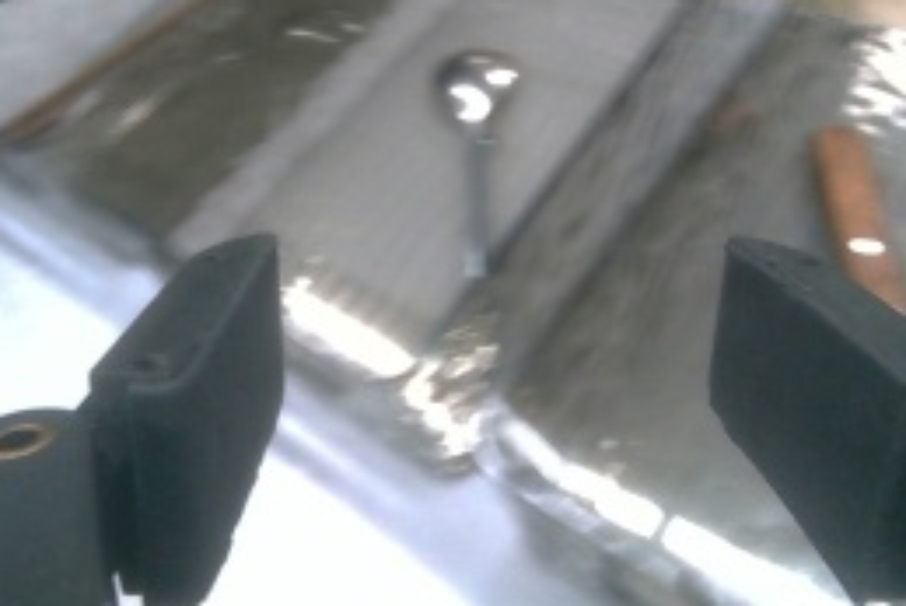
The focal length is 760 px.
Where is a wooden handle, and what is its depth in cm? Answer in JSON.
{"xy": [841, 145], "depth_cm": 27.0}
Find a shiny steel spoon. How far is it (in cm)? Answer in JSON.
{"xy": [477, 75], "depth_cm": 34.8}
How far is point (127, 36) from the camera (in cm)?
44.1
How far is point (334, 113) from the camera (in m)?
0.360
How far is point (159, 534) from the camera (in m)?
0.066
